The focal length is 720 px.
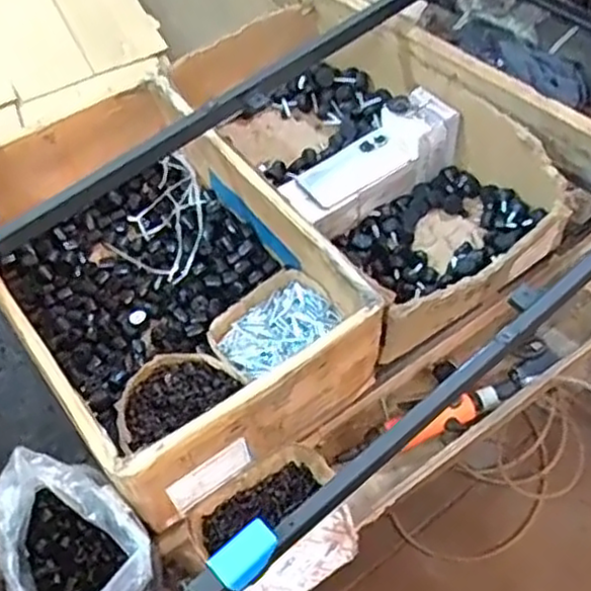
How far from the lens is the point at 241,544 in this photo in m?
0.562

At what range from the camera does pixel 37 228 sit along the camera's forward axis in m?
1.045

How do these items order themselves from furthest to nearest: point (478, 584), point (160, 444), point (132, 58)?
point (132, 58) → point (478, 584) → point (160, 444)

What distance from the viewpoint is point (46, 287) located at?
1.009 m

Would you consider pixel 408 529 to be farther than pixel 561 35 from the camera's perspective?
Yes

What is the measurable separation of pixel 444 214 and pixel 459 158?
128mm

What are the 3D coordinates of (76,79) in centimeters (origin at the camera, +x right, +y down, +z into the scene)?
(-69.0, -67.9, 228.5)

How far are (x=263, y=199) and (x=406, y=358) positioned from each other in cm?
28.3

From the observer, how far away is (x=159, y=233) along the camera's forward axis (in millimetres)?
1061

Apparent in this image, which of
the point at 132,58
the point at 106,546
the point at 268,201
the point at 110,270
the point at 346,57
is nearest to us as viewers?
the point at 106,546

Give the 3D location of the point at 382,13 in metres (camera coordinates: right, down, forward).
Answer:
(0.138, -0.448, 1.165)

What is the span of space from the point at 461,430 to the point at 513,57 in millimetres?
530

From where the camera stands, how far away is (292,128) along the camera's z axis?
1.225 m

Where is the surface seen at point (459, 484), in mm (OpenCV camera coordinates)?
(343, 394, 1503)

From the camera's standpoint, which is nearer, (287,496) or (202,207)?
(287,496)

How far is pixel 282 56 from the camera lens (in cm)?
123.2

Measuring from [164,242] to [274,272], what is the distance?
17.4 centimetres

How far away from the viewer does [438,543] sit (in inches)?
57.64

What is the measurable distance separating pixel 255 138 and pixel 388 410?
0.520m

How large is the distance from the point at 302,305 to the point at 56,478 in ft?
1.182

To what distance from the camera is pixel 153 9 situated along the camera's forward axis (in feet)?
8.057

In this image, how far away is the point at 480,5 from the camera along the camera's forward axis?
112.2 centimetres

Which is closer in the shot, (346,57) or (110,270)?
(110,270)
